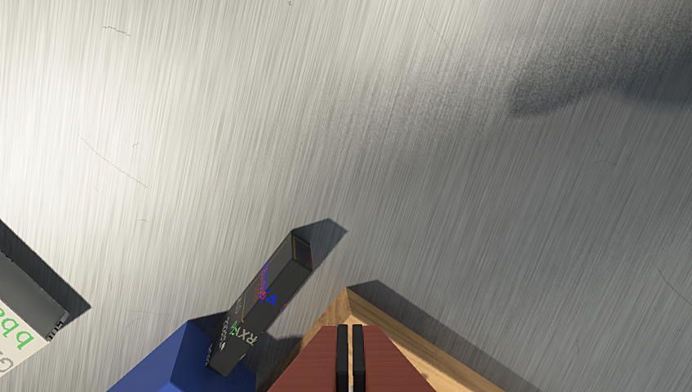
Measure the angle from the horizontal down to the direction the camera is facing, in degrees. 70
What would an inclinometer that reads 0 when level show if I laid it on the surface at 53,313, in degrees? 89
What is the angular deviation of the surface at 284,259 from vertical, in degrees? 1
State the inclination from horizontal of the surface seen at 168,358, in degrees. 90
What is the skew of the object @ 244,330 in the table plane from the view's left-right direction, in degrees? 52
